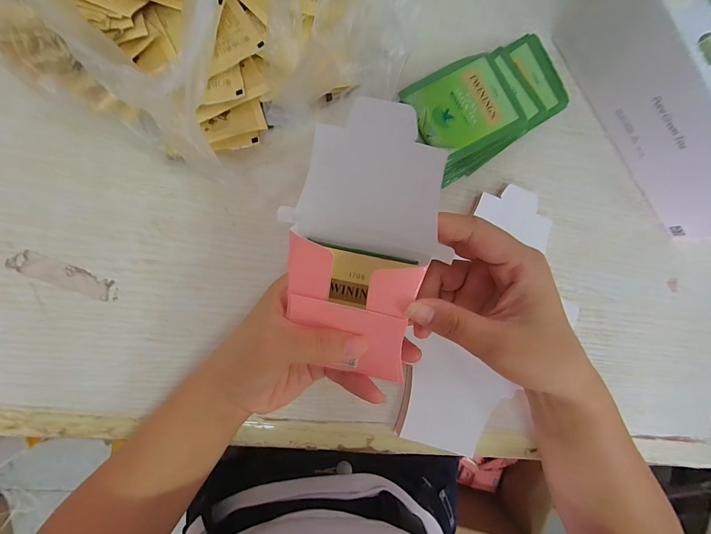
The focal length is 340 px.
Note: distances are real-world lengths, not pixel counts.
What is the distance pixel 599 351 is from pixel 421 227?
24.3cm

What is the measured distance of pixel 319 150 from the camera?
0.173 meters

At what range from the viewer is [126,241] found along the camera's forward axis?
249 millimetres

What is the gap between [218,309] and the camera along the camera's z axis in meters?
0.258

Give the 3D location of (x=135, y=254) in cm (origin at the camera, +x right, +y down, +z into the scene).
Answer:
(-16.2, -0.9, 24.9)

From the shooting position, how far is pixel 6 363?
0.242 metres

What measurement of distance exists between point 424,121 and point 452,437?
247 mm

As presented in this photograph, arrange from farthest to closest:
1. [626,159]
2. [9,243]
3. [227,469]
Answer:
[227,469] > [626,159] > [9,243]

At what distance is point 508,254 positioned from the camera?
17.5cm

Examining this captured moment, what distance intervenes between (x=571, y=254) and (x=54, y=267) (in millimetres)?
408

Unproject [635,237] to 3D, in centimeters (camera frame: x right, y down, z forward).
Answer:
(25.2, -2.7, 30.4)

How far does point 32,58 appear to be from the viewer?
0.630ft

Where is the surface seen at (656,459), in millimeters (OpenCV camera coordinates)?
(275, 176, 309)

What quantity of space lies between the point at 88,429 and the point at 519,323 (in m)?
0.304

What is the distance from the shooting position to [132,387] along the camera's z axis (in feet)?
0.820

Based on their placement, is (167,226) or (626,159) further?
(626,159)

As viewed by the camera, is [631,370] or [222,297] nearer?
[222,297]

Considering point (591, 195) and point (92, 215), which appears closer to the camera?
point (92, 215)

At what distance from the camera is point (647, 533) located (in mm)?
230

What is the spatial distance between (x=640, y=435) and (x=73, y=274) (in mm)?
492

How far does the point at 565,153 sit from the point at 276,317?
0.927 feet

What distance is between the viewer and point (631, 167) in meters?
0.300

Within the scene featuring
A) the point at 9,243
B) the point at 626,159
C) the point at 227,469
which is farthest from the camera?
the point at 227,469
